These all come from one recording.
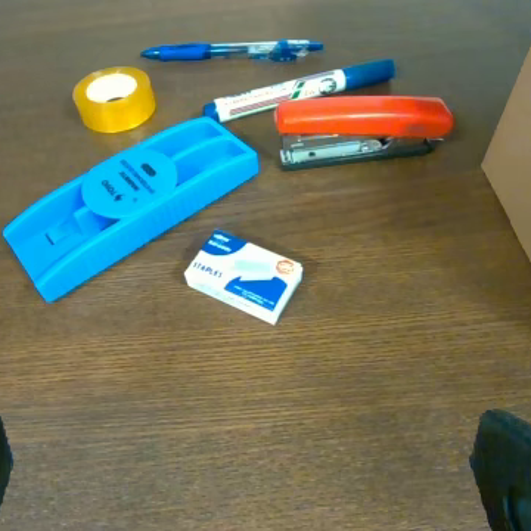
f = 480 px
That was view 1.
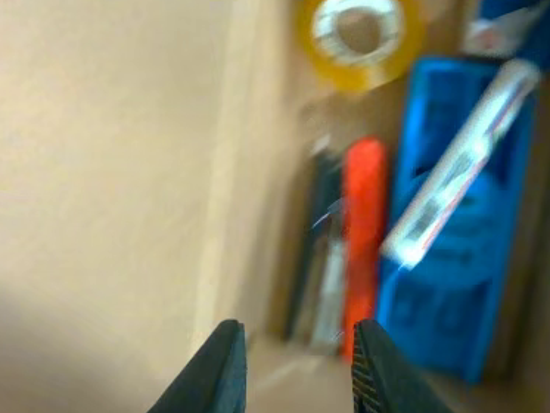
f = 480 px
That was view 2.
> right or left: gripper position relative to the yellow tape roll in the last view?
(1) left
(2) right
1
